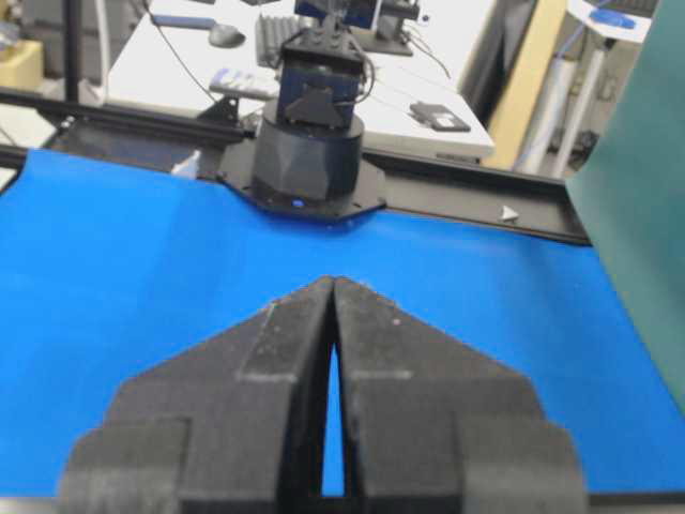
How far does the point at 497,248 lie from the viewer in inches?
31.03

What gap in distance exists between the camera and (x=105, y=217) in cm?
70.5

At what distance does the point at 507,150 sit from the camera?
233.5 centimetres

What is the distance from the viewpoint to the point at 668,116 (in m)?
0.743

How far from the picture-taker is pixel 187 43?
1.276 metres

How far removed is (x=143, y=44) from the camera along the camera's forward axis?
3.996 ft

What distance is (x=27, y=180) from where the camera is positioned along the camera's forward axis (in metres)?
0.731

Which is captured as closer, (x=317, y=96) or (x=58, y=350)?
(x=58, y=350)

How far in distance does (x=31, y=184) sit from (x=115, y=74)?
405 mm

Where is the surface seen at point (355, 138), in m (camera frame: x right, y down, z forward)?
(0.020, -0.141, 0.773)

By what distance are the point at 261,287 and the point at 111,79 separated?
566mm

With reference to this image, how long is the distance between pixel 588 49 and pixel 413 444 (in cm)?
235.7

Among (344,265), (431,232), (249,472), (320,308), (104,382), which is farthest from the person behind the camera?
(431,232)

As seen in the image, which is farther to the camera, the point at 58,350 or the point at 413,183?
the point at 413,183

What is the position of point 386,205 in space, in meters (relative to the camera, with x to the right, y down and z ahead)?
(0.057, -0.071, 0.812)

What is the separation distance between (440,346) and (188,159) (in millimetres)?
797

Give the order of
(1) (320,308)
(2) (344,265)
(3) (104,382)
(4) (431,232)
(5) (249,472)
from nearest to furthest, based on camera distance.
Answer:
(5) (249,472) < (1) (320,308) < (3) (104,382) < (2) (344,265) < (4) (431,232)

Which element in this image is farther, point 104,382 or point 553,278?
point 553,278

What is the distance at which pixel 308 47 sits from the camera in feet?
2.409

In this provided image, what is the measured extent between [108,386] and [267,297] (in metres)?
0.177

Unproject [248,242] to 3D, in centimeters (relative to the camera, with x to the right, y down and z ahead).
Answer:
(-9.2, -2.4, 71.8)

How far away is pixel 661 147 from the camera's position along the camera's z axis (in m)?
0.746
